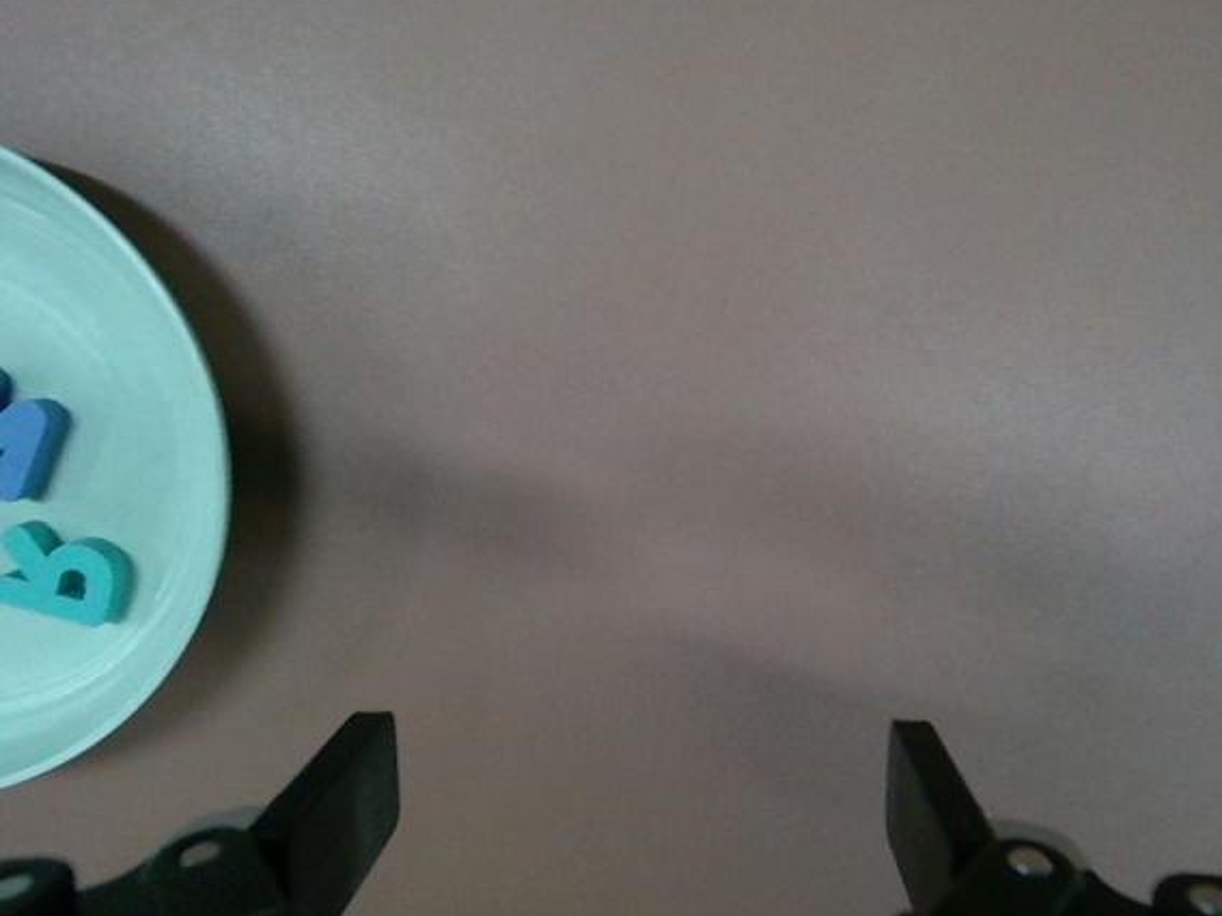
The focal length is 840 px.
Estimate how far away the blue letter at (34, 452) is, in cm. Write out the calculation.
Real size ≈ 3.1 cm
Edge pixels: (34, 399), (34, 498)
Size in pixels = 498 - 399 = 99 px
Depth = focal length * real size / size in pixels = 840 * 3.1 / 99 = 26.3 cm
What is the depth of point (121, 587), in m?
0.26
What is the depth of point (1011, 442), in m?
0.28
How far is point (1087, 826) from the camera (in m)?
0.30
